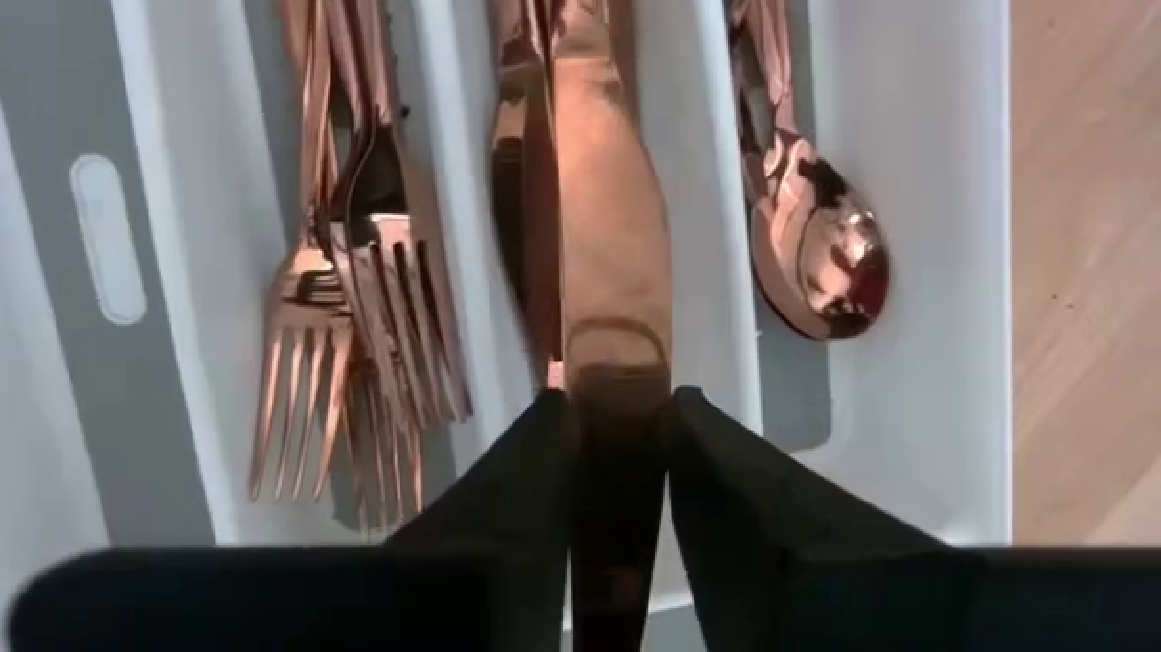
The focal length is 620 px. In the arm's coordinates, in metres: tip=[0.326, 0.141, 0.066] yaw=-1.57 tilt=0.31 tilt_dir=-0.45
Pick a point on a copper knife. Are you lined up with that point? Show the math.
Copper knife: pixel (594, 250)
Where the gripper would land: (610, 415)
Offset right in the picture ≈ -0.006 m
Offset up in the picture ≈ 0.029 m
Picture right, in the arm's axes = (cos(yaw), sin(yaw)) = (cos(-1.57), sin(-1.57)) = (0.001, -1.000)
Picture up, in the arm's axes = (-sin(yaw), cos(yaw)) = (1.000, 0.001)
Move = offset right × picture right + offset up × picture up = -0.006 × (0.001, -1.000) + 0.029 × (1.000, 0.001) = (0.029, 0.006) m
Goal = tip + move = (0.326, 0.141) + (0.029, 0.006) = (0.355, 0.147) m
Length of the move = √(0.029² + 0.006²) = 0.030 m
Lined up (within 0.02 m)? 0.030 ≥ 0.02, so no
